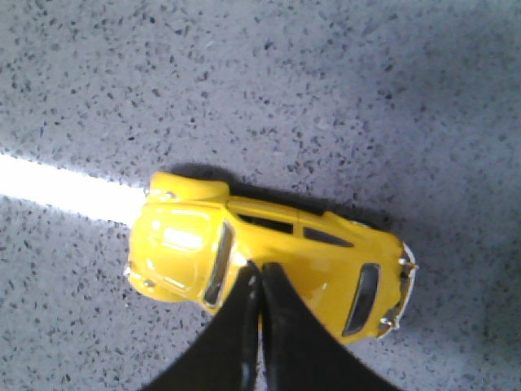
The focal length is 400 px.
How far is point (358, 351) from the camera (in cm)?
17.3
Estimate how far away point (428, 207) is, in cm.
16.6
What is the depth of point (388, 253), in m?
0.144
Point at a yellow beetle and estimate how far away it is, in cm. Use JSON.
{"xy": [196, 232], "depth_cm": 13.8}
